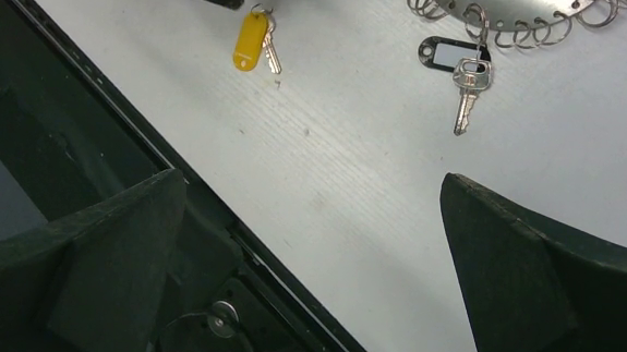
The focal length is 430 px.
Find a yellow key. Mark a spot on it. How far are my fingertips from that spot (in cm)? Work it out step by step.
Where the fingertips would meet: at (312, 183), depth ≈ 14.9 cm
Yellow key: at (255, 24), depth ≈ 34.5 cm
Ahead = object depth - fingertip depth = 34.5 - 14.9 = 19.6 cm
Right of the fingertips ≈ -4.9 cm
Down from the fingertips ≈ -10.3 cm
Distance = √(ahead² + right² + down²) = √(19.6² + (-4.9)² + (-10.3)²) = 22.7 cm
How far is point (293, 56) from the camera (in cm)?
33.7
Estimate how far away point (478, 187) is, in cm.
12.4
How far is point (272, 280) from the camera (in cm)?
34.7
